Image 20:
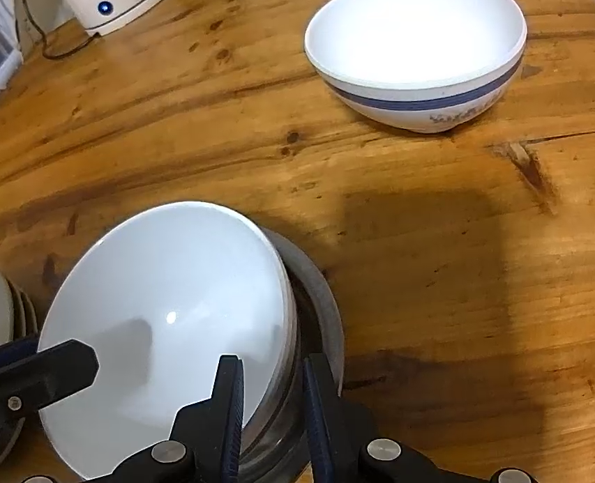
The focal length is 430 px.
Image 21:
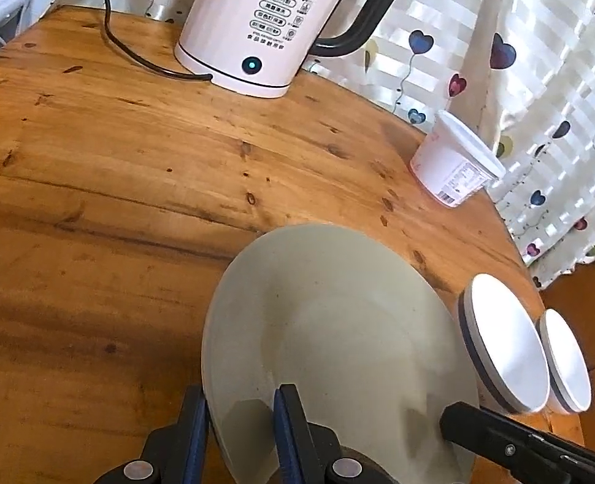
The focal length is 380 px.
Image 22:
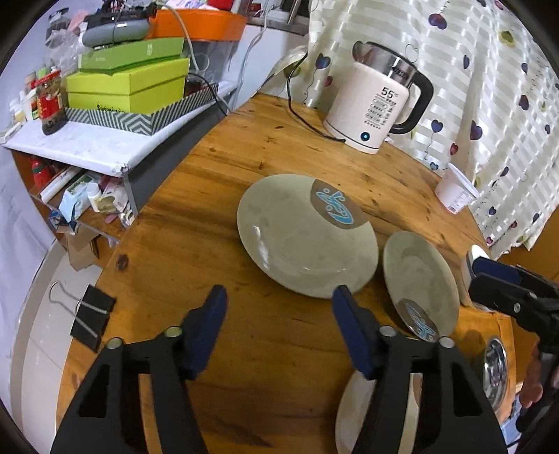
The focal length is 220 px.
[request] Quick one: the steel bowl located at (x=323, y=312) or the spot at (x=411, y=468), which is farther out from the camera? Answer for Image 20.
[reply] the steel bowl located at (x=323, y=312)
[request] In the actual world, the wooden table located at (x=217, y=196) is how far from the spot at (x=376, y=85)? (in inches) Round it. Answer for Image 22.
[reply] 14 in
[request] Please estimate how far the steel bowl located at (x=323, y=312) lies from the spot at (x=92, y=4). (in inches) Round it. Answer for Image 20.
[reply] 20 in
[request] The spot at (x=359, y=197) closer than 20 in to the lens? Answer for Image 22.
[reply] yes
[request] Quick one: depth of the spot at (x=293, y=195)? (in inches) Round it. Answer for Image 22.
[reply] 9 in
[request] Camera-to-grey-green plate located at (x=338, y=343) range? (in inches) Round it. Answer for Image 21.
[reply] 6 in
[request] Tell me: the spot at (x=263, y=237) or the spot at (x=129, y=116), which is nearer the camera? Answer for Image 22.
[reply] the spot at (x=263, y=237)
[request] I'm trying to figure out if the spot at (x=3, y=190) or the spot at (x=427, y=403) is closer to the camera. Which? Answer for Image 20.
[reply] the spot at (x=427, y=403)
